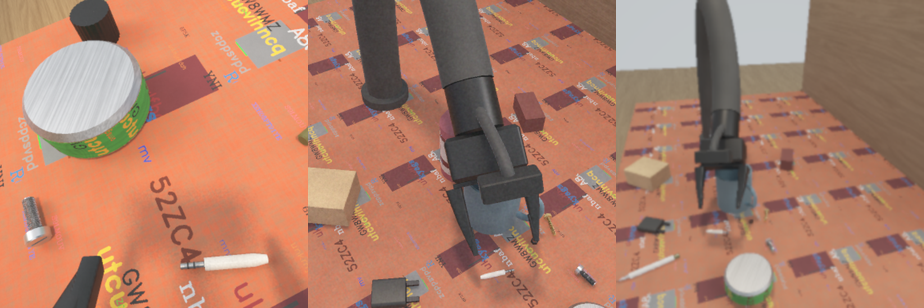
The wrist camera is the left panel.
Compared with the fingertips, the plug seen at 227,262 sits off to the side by 1.8 cm right.
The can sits 12.5 cm from the gripper's fingertips.
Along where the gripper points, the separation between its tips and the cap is 17.2 cm.
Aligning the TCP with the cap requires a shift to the left.
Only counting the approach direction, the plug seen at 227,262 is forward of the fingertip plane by 3.7 cm.
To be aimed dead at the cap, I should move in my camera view up.
